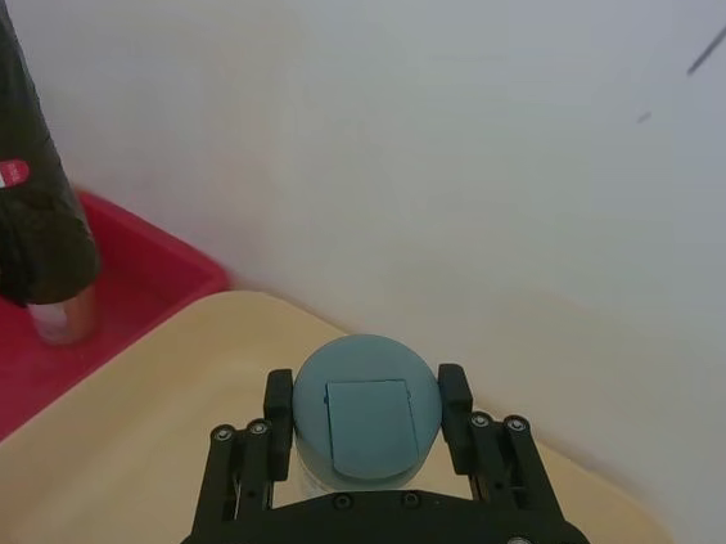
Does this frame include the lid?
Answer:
yes
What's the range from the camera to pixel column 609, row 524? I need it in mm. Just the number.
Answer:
305
